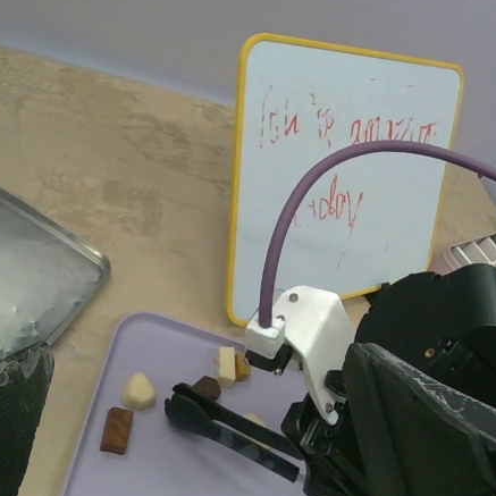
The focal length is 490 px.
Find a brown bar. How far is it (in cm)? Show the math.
Location: (116, 429)
Opposite edges: (112, 453), (122, 409)
Apparent size = sqrt((122 - 112)^2 + (453 - 409)^2) = 45 px
True size ≈ 3.5 cm
Distance = focal length * true size / apparent size = 490 * 3.5 / 45 = 38.1 cm
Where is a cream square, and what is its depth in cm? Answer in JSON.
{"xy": [227, 364], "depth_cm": 47.4}
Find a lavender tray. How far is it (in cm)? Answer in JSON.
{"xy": [143, 495], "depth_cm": 39.2}
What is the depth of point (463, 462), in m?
0.085
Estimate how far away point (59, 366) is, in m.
0.428
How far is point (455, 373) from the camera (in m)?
0.191
